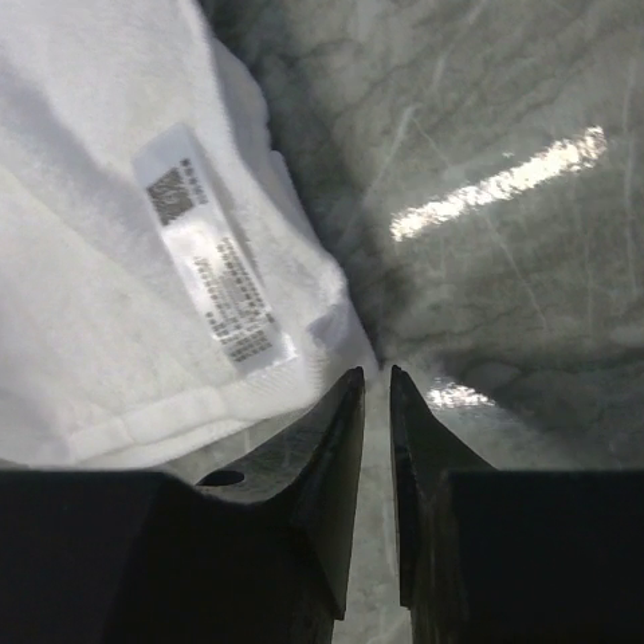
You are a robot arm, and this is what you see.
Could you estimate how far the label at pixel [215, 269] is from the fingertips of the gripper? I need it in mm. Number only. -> 66
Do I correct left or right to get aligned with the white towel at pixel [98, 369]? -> left
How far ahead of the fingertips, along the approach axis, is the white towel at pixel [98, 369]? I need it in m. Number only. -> 0.068
